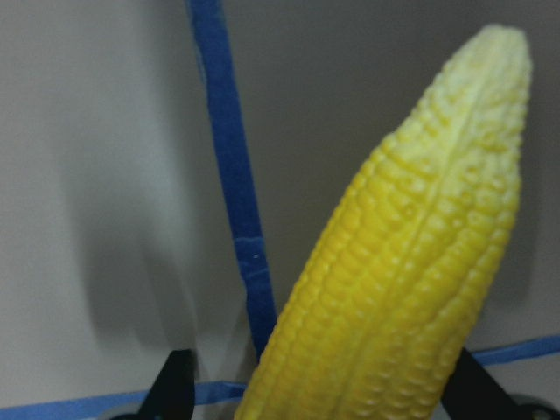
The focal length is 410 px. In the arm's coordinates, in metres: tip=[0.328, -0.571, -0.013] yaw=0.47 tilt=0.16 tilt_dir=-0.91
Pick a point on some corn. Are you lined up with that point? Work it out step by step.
Corn: pixel (380, 314)
Spot straight below the gripper: (313, 357)
Gap right in the picture ≈ 0.011 m
Gap up in the picture ≈ 0.046 m
Picture right, in the arm's axes = (cos(yaw), sin(yaw)) = (cos(0.47), sin(0.47)) = (0.892, 0.453)
Picture up, in the arm's axes = (-sin(yaw), cos(yaw)) = (-0.453, 0.892)
Move = gap right × picture right + gap up × picture up = 0.011 × (0.892, 0.453) + 0.046 × (-0.453, 0.892) = (-0.011, 0.046) m
Goal = tip + move = (0.328, -0.571) + (-0.011, 0.046) = (0.317, -0.525) m
Length of the move = √((-0.011)² + 0.046²) = 0.047 m
Lined up (within 0.02 m)? 0.047 ≥ 0.02, so no
